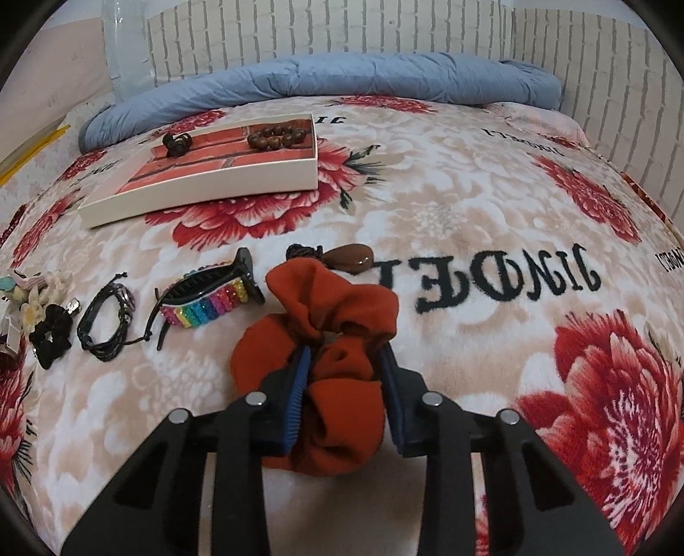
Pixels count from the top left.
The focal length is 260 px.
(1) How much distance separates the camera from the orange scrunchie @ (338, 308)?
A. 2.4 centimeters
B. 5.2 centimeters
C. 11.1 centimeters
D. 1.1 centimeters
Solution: C
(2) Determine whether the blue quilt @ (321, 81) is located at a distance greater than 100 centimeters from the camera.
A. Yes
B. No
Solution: B
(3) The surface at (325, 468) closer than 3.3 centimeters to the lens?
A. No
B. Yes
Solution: A
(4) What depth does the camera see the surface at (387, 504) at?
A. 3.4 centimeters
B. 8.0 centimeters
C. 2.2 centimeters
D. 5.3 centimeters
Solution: B
